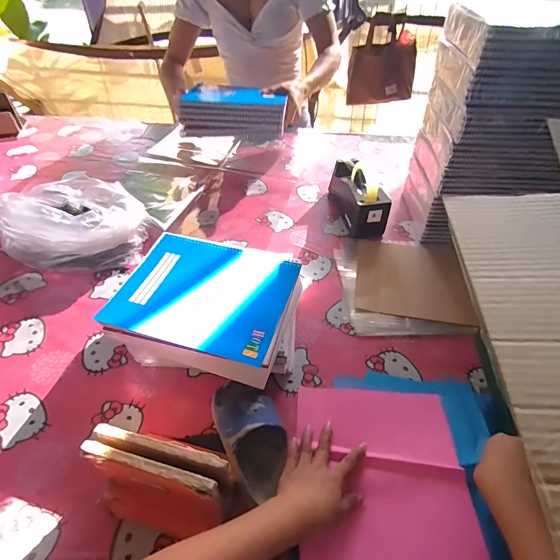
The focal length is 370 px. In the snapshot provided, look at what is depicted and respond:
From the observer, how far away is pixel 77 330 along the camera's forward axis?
25.30 inches

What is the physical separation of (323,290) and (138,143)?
0.799 metres

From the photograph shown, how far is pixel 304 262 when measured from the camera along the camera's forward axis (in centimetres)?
77.8

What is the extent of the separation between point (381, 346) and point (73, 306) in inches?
22.29

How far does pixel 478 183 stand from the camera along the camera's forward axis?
710 millimetres

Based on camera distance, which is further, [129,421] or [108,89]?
[108,89]

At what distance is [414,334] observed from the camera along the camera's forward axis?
0.643 m

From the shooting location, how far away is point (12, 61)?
1.803 m

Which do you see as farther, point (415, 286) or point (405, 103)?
point (405, 103)

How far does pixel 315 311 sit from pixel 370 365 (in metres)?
0.141

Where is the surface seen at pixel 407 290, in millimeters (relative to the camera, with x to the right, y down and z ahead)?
(243, 21, 699)

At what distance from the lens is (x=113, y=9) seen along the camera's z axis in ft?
5.127

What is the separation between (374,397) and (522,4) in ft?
5.662

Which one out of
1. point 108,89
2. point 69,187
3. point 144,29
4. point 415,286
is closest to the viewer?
point 415,286

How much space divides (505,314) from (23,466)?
0.611 m

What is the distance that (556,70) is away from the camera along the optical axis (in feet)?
1.872

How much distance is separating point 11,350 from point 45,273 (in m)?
0.176

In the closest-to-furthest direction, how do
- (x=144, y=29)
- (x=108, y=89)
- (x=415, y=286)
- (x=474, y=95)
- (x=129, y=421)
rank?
(x=129, y=421) < (x=474, y=95) < (x=415, y=286) < (x=144, y=29) < (x=108, y=89)

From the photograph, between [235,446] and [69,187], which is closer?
[235,446]

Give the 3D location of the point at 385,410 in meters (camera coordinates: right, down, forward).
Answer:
(0.158, 0.195, 0.550)

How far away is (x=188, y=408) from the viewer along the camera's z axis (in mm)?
548

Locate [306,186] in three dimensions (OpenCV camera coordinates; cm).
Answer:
(7.0, -25.2, 98.5)

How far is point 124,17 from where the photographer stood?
1.609m
